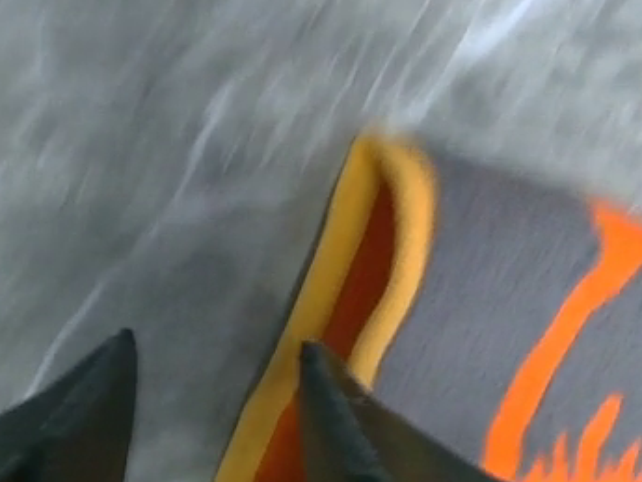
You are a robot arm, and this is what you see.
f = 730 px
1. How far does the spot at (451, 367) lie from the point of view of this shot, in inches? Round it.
8in.
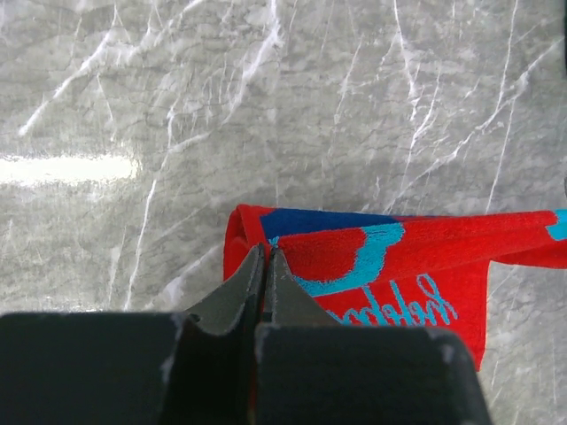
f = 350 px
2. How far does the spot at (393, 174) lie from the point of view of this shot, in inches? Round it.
12in.
